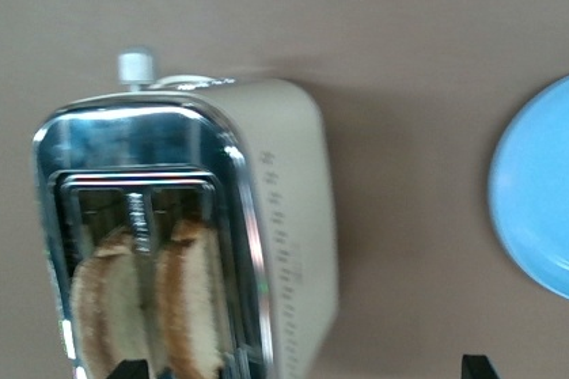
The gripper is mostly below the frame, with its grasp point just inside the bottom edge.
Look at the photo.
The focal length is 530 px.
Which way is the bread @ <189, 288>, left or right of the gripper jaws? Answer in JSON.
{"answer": "left"}
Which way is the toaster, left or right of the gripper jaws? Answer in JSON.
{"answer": "left"}
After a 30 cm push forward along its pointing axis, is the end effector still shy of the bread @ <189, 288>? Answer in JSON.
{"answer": false}
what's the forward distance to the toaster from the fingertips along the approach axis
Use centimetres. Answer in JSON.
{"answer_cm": 14.3}
